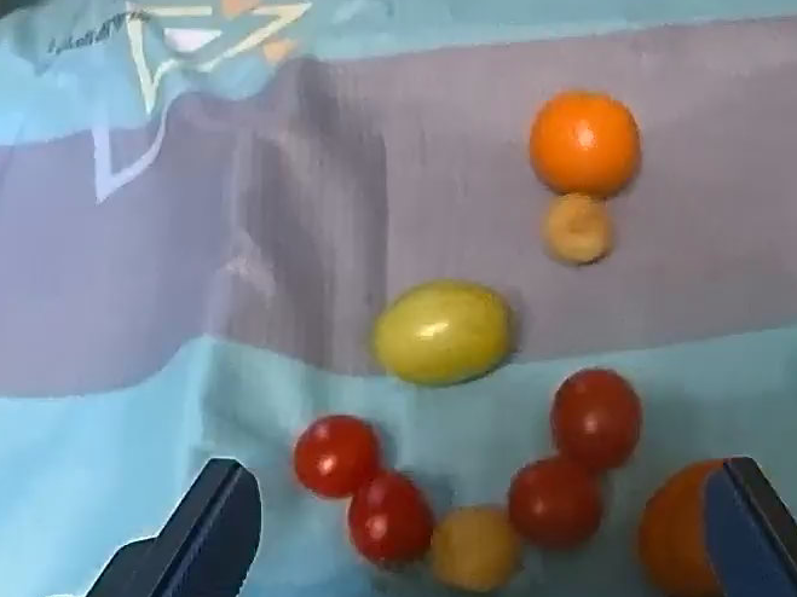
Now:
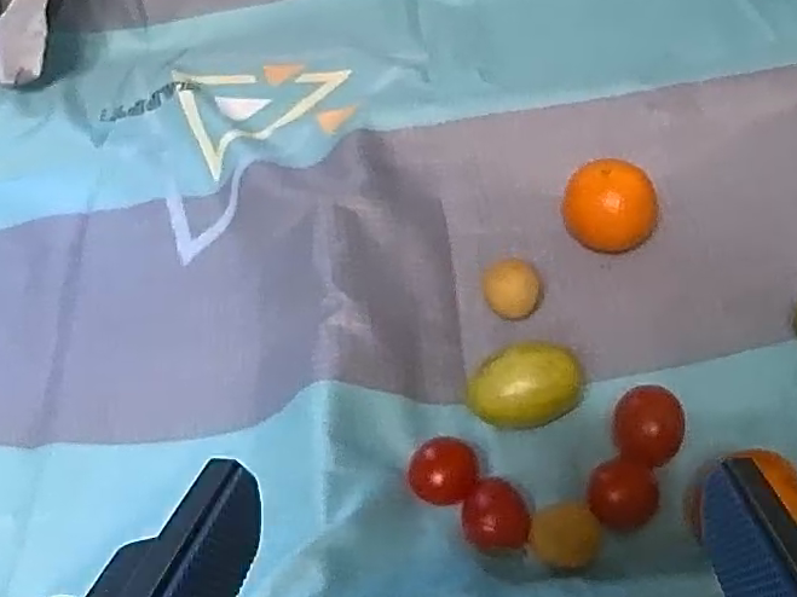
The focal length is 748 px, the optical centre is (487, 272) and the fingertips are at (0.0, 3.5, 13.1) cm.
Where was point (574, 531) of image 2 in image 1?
[485, 546]
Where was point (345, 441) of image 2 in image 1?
[220, 411]
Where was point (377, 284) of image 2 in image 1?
[291, 228]
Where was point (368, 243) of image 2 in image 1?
[288, 181]
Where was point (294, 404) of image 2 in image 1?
[174, 362]
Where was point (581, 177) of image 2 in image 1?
[552, 108]
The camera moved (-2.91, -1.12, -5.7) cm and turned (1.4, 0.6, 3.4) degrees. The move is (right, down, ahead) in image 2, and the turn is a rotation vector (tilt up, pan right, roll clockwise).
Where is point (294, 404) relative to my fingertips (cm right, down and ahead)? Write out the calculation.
Same point in image 1: (174, 362)
Lens distortion: too large to triangulate
Depth by eye ≈ 29.5 cm
Right of the camera ≈ -7.9 cm
Down from the camera ≈ 5.4 cm
Offset = (right, down, depth) - fingertips = (-7.9, 5.4, 29.5) - (0.0, 3.5, 13.1) = (-7.9, 1.9, 16.4) cm
Between the fingers? no
